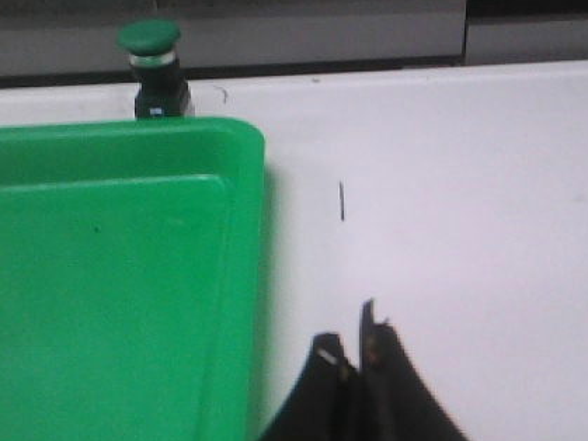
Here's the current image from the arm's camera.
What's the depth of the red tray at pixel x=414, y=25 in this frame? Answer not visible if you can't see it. not visible
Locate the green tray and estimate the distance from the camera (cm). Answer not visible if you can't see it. x=55, y=297, 34.4 cm
